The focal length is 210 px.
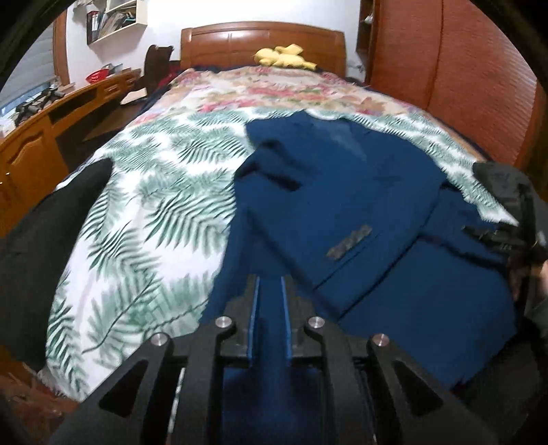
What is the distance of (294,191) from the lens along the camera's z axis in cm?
26.8

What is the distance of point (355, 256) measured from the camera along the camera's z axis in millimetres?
187

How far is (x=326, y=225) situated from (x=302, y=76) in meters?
1.503

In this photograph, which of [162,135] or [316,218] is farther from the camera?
[162,135]

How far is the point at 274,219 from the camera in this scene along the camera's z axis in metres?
0.221

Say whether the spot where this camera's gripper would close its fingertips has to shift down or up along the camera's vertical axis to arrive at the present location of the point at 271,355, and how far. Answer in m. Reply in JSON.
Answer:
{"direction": "down", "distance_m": 0.056}

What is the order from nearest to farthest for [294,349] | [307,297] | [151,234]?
[294,349], [307,297], [151,234]

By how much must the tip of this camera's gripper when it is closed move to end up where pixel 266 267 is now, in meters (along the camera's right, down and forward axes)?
(-0.004, 0.000, 0.051)

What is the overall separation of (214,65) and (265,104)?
1.126 metres

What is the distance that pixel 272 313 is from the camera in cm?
15.2

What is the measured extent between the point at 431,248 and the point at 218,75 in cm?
157.2

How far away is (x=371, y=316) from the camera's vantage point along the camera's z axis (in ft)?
0.499

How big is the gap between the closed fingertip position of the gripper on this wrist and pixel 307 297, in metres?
0.053

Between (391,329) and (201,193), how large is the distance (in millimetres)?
278

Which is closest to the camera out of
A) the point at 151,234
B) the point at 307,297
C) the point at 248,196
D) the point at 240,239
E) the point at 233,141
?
the point at 307,297

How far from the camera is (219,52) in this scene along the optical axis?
1.279m

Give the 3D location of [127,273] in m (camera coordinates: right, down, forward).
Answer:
(-0.144, 0.046, 0.170)

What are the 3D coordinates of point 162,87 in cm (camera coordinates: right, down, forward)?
(-68.4, -87.0, 95.8)

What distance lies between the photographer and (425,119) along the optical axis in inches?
24.27

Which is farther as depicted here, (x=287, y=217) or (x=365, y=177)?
(x=365, y=177)

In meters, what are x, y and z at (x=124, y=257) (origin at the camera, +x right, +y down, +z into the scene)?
(-0.159, 0.032, 0.183)

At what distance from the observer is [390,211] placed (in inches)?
9.34

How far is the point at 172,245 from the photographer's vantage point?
0.687 feet

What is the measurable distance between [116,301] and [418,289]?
11.43 inches

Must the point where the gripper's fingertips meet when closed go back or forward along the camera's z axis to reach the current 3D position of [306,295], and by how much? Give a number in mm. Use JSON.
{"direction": "forward", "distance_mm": 38}

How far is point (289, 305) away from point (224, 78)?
1.490 m

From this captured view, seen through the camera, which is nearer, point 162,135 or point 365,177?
point 365,177
